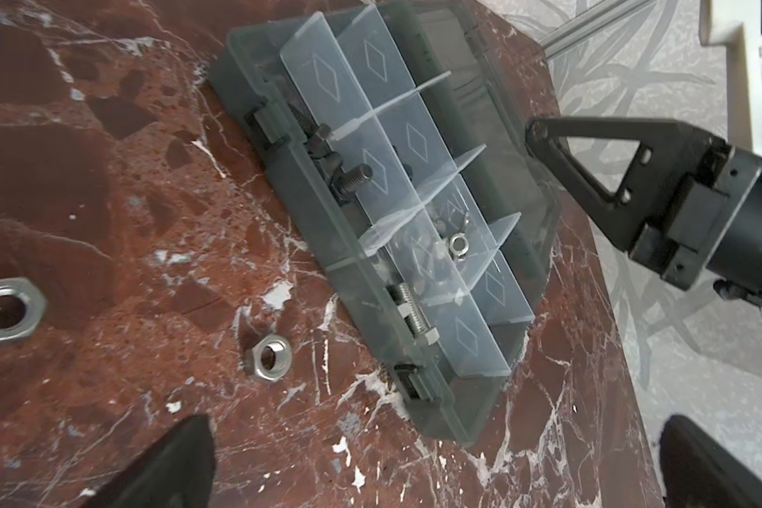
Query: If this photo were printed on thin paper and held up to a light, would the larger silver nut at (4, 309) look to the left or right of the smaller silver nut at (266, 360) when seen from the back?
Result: right
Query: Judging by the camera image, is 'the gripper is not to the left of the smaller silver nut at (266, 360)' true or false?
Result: true
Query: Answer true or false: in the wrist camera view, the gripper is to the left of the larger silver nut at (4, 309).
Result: false
